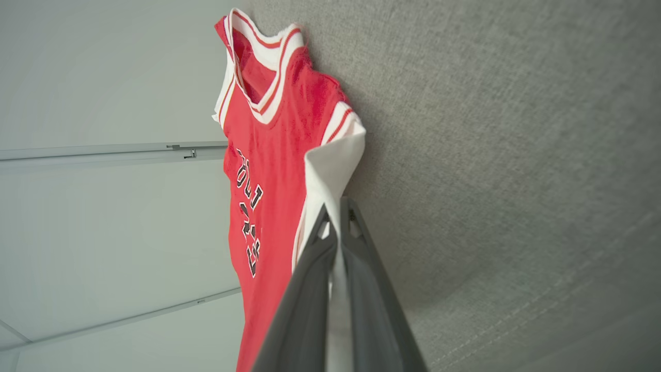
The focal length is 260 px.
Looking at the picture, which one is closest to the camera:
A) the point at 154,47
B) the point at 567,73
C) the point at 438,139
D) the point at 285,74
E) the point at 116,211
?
the point at 567,73

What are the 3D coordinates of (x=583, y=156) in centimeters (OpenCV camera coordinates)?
(7.6, -0.8, 7.4)

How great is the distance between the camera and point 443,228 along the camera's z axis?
0.11 metres

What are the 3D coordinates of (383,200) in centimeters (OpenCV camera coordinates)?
(2.8, 0.8, 13.3)

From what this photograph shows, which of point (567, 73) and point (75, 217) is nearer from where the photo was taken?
point (567, 73)

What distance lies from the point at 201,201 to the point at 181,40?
0.53 metres

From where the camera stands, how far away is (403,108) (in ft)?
0.36

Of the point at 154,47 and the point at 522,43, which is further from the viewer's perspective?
the point at 154,47

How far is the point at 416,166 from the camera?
0.11m

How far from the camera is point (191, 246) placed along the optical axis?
1.03 meters

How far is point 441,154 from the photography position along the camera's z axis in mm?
103

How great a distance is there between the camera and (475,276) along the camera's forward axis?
0.369 ft

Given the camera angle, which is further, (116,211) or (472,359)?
(116,211)

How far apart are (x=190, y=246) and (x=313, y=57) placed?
1.09 m

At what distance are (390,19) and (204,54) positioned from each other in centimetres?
67.3

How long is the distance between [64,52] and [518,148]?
784mm

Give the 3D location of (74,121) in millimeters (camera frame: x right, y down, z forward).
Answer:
(-609, -151, 587)

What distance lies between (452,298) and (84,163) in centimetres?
88.7

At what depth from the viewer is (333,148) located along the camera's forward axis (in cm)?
11.0

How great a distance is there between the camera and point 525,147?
0.08 meters

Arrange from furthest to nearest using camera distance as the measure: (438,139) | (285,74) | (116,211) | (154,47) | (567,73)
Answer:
(116,211) → (154,47) → (285,74) → (438,139) → (567,73)

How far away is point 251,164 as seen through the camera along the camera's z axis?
261 millimetres
